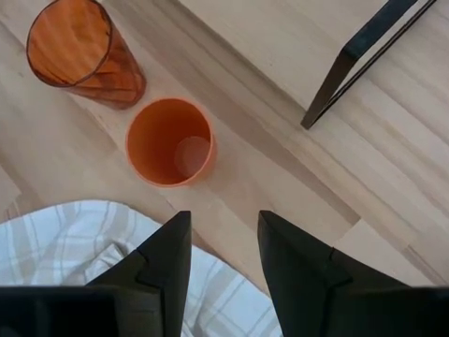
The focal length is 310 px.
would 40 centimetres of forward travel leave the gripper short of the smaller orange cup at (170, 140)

No.

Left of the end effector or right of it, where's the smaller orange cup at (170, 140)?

left

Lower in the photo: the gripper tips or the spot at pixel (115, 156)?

The gripper tips.

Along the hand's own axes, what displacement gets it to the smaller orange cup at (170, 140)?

Left 4.5 centimetres / down 3.3 centimetres / forward 23.7 centimetres.

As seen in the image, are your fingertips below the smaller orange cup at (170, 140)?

Yes.

